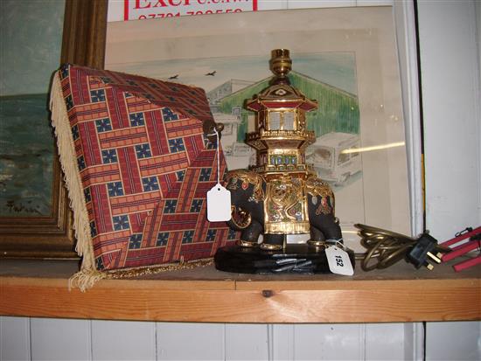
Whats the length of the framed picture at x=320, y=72 Maybe 543mm.
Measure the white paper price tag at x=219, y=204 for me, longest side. Around 52mm long.
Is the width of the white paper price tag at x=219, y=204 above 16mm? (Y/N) Y
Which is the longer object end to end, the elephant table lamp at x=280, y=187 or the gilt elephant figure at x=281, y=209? Looks like the elephant table lamp.
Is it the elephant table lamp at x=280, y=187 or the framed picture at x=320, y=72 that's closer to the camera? Pretty sure it's the elephant table lamp.
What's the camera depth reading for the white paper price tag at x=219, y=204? It's about 861mm away.
